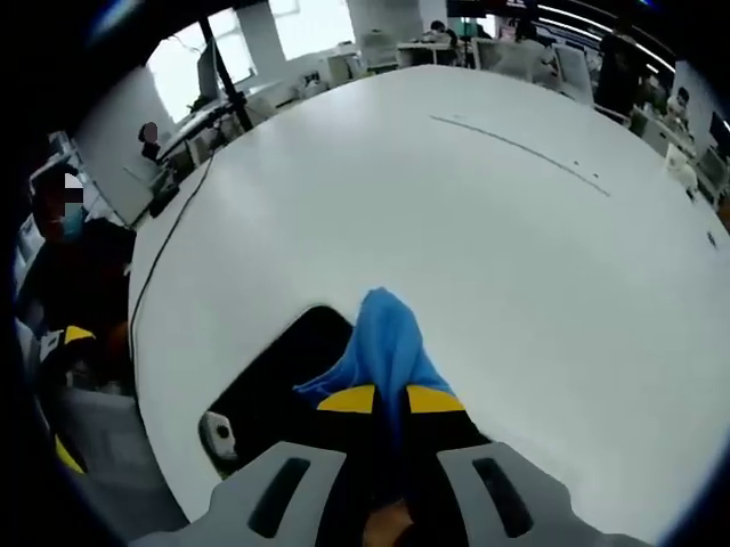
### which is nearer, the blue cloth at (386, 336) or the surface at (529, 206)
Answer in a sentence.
I'd say the blue cloth at (386, 336).

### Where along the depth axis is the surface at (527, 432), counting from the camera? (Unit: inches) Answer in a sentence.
It's 3.9 inches away.

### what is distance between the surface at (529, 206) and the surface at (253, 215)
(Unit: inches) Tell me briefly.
Close to 11.4 inches.

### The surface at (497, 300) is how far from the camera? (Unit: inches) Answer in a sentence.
I'd estimate 5.8 inches.

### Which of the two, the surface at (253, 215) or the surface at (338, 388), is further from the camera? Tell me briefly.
Farther: the surface at (253, 215)

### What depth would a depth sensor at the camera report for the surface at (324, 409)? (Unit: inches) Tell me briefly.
Approximately 3.2 inches.

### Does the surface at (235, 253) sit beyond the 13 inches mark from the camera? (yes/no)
no

